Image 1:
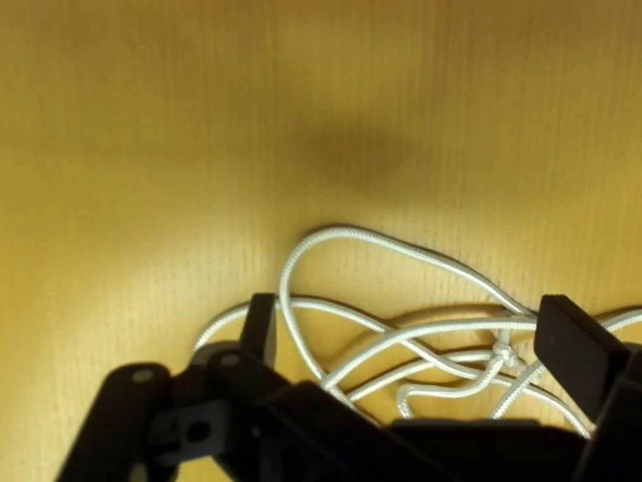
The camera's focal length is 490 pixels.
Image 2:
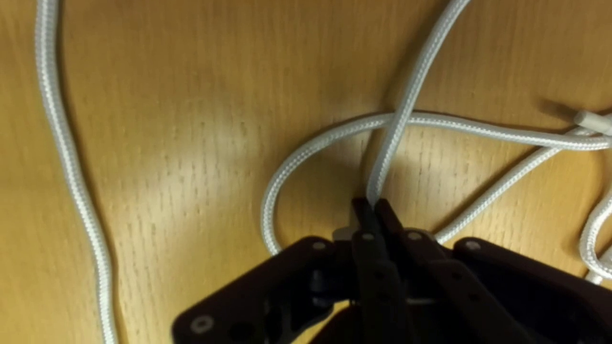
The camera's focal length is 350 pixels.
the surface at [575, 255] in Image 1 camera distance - 28.7 centimetres
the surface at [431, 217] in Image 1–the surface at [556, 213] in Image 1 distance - 7.2 centimetres
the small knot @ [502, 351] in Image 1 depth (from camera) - 28.9 centimetres
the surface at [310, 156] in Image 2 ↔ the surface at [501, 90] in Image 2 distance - 9.3 centimetres
